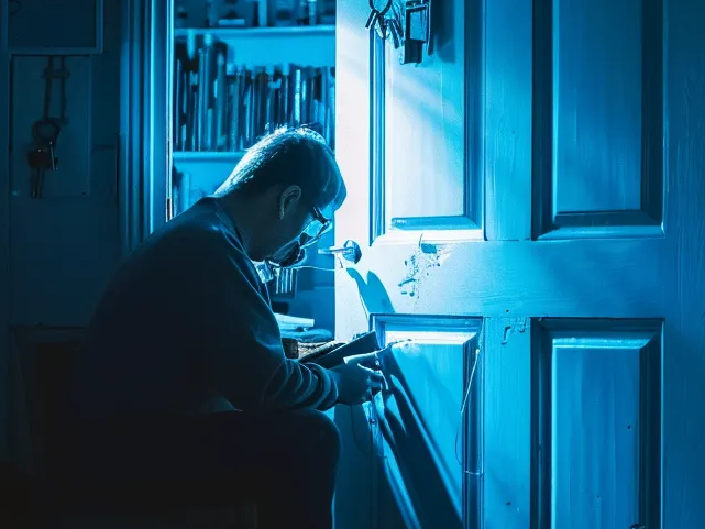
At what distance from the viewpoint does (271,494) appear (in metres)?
2.22

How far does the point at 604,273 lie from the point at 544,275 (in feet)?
0.40

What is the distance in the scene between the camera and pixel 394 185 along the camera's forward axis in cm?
284

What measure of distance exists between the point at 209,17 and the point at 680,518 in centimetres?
257

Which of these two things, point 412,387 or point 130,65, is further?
point 130,65

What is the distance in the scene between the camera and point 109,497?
2188 millimetres

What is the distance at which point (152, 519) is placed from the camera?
2174 millimetres

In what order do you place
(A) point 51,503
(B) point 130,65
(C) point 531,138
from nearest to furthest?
(A) point 51,503, (C) point 531,138, (B) point 130,65

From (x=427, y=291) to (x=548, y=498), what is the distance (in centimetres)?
50

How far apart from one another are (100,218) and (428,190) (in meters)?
0.97

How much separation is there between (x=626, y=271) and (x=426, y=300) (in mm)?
443

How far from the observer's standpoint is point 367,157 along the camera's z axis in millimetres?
2887

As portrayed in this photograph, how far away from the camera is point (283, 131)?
2510 millimetres

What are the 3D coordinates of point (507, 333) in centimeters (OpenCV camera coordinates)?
(32, 14, 264)

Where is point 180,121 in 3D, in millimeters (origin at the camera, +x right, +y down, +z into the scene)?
(-574, -478, 4360)

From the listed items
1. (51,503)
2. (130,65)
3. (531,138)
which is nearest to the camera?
(51,503)

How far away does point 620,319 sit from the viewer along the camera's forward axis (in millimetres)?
2527

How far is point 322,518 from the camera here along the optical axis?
225cm

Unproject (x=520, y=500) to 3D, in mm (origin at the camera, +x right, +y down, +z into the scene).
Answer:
(341, 479, 2625)

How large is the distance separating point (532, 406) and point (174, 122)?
2.11m

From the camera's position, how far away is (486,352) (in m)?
2.67

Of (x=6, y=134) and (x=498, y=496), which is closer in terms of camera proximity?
(x=498, y=496)
